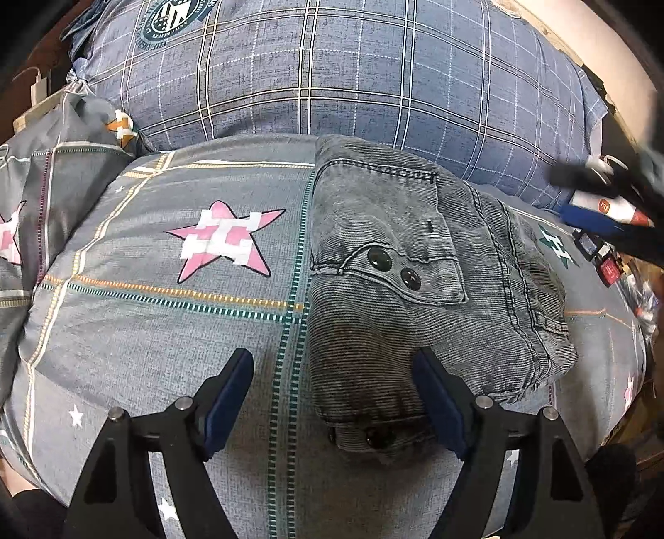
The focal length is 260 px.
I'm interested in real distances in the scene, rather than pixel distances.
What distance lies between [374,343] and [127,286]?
18.6 cm

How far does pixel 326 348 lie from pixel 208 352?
3.14 inches

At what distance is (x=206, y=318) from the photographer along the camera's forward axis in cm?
15.1

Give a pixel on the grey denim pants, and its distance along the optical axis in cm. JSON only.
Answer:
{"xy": [415, 282], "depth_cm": 13.3}

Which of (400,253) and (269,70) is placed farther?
(269,70)

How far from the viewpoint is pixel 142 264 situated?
16.7 cm

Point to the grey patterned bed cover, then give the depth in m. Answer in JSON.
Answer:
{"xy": [166, 324], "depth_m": 0.144}

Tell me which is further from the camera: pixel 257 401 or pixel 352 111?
pixel 352 111

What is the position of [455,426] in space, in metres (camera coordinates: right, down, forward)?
(0.041, 0.046, 0.067)

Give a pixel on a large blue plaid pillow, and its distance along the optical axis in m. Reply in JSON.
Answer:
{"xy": [332, 75], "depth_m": 0.285}

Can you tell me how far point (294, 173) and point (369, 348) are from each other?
0.23 metres

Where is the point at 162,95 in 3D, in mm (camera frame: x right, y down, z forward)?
(-270, -304, 255)

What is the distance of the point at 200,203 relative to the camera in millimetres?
216

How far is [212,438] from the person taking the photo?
6.3 cm

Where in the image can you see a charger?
(40, 89)

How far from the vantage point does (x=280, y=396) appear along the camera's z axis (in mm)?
132

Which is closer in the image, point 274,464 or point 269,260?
point 274,464

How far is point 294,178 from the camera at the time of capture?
26.0 cm

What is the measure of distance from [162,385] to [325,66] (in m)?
0.42

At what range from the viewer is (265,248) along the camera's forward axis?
7.52 inches

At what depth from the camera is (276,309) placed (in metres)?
0.16
